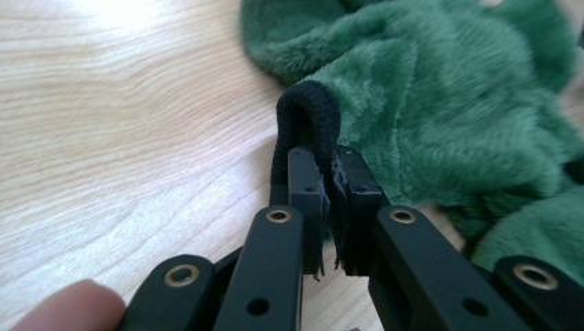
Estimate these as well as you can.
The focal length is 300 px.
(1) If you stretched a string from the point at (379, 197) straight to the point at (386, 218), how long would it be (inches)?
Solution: 0.3 in.
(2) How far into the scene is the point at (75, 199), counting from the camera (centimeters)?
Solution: 9.3 cm.
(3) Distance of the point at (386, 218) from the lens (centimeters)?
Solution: 6.8 cm.
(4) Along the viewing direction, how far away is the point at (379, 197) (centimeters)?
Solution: 7.4 cm.
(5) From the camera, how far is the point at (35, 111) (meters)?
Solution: 0.099 m.
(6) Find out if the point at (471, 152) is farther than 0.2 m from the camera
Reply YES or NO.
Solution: NO.
